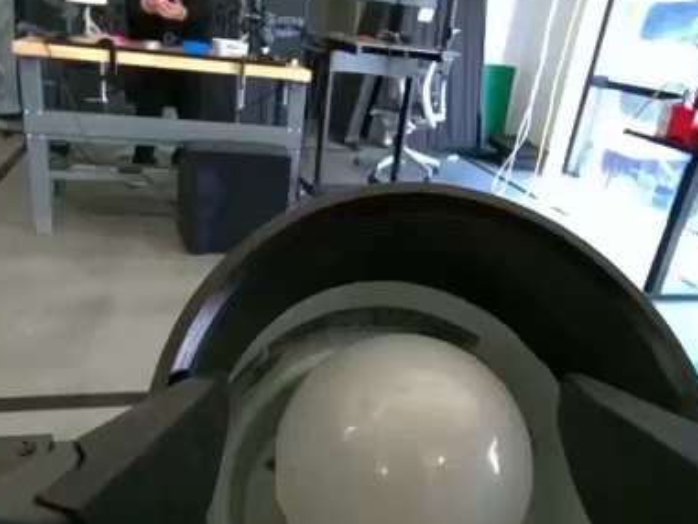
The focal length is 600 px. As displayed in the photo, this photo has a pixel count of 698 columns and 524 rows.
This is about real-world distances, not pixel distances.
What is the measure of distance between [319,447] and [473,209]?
2.46 inches

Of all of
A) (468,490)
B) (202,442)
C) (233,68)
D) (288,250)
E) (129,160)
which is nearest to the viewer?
(202,442)

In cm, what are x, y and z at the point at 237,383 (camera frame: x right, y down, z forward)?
(-2.7, 2.9, 14.0)

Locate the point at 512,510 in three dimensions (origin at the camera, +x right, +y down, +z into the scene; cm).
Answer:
(3.3, 5.1, 11.8)

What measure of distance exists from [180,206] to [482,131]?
3300 mm

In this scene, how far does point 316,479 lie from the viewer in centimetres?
11.6

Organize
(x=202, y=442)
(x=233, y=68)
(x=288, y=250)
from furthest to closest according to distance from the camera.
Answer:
(x=233, y=68) > (x=288, y=250) > (x=202, y=442)

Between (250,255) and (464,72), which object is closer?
(250,255)

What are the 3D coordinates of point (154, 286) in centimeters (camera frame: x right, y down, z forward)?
(-79.7, 10.3, 240.6)

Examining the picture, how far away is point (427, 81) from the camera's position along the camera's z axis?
377.1cm

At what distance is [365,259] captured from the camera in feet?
0.476

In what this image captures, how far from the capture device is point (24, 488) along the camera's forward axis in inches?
2.41

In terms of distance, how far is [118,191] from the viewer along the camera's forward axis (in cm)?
326.1

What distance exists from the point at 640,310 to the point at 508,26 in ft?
18.370

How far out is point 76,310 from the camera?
2.145 m

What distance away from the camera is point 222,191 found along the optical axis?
2.696 meters

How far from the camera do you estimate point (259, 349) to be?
14.3 cm

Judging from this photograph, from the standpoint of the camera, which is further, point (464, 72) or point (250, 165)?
point (464, 72)

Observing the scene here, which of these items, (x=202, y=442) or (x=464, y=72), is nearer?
(x=202, y=442)

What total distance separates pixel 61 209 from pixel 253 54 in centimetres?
128.5

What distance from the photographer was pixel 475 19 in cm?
478.0

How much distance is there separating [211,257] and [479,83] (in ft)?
10.331
